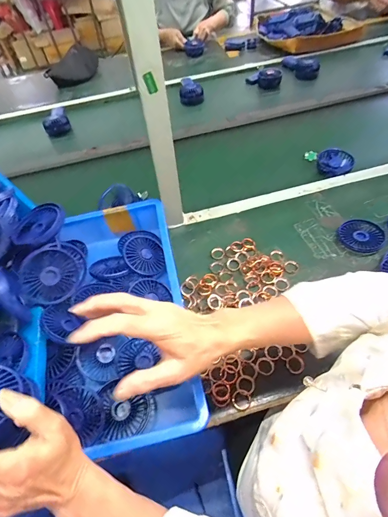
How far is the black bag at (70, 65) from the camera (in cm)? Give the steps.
Edge pixels: (57, 86), (94, 51)
Real size ≈ 21.9 cm
Apparent size = √((94 - 57)² + (86 - 51)²) = 51 px
Focal length ≈ 310 px
Depth = focal length × real size / apparent size = 310 × 21.9 / 51 = 133.1 cm
